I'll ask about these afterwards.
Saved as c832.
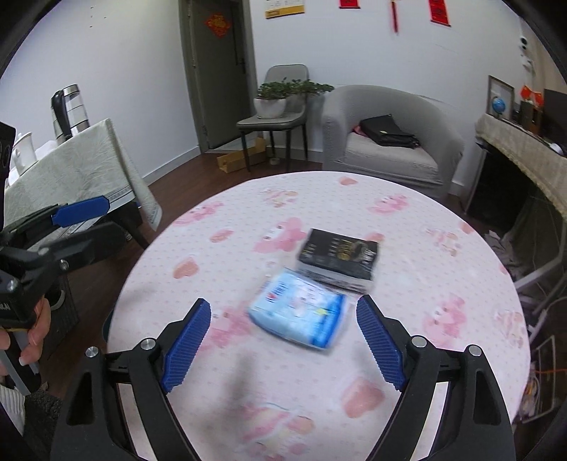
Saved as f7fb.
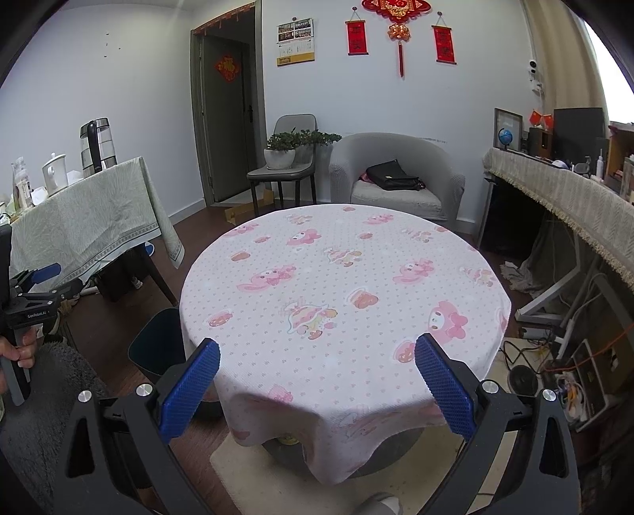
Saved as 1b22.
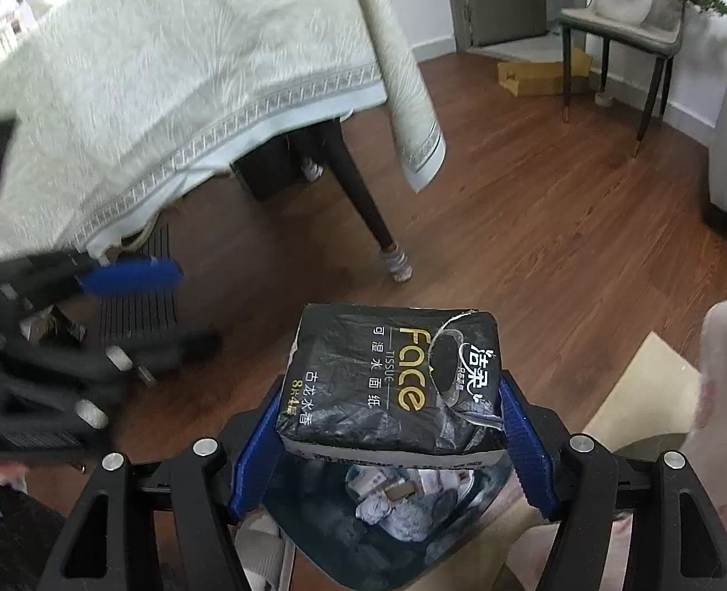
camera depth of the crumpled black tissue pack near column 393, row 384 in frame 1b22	10.2 centimetres
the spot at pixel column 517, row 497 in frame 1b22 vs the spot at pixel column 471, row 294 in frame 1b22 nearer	the spot at pixel column 517, row 497 in frame 1b22
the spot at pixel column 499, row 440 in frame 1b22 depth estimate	9.1 centimetres
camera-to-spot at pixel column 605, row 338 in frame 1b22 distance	55.1 centimetres
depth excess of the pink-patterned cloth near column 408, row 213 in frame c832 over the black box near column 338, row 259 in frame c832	8.6 centimetres
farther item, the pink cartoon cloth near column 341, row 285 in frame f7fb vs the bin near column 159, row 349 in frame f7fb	the bin
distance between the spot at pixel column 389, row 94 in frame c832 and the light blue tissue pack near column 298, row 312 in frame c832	147.8 centimetres
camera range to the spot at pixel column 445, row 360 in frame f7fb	8.1 centimetres
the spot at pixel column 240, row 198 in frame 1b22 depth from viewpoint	114.0 centimetres
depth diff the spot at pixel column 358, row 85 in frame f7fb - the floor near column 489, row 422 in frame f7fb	131.8 centimetres
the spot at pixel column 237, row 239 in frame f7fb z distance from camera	43.8 centimetres
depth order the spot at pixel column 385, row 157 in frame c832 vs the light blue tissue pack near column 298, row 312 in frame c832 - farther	the spot at pixel column 385, row 157 in frame c832
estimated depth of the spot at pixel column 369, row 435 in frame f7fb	19.7 centimetres
